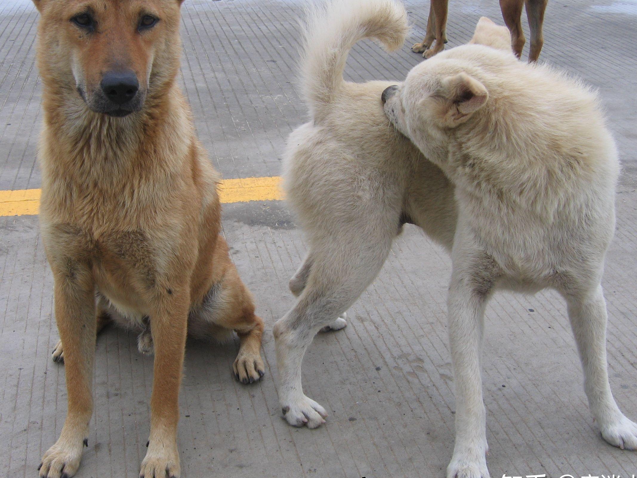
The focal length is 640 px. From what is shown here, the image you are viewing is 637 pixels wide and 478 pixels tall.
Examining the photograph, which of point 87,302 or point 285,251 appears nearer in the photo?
point 87,302

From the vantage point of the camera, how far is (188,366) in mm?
2611

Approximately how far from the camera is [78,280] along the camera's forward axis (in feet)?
6.80

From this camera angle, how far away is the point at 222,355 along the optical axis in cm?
269

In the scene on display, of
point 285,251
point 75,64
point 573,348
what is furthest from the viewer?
point 285,251

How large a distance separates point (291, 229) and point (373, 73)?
247 cm

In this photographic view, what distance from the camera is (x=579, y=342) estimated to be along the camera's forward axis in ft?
7.45

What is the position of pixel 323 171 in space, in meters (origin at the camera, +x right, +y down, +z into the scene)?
(0.02, -0.25, 2.37)

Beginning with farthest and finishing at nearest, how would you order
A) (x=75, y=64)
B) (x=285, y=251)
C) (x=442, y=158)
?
(x=285, y=251), (x=442, y=158), (x=75, y=64)

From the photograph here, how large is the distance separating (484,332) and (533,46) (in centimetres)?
406

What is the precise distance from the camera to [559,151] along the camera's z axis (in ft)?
6.87

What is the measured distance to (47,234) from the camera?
6.63 feet

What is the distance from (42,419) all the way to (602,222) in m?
2.06

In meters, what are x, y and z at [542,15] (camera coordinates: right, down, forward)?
(2.10, -2.09, 5.97)

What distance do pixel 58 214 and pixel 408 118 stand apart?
48.2 inches

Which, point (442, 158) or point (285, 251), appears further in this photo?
point (285, 251)

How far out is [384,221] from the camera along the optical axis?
2351 millimetres

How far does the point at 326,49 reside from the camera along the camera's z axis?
2.41 m

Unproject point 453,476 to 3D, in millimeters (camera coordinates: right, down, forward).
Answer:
(435, 764, 2074)

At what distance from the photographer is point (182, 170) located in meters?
2.14

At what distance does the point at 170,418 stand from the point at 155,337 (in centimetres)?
28

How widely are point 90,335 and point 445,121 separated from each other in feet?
4.71

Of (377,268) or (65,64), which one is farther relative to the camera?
(377,268)
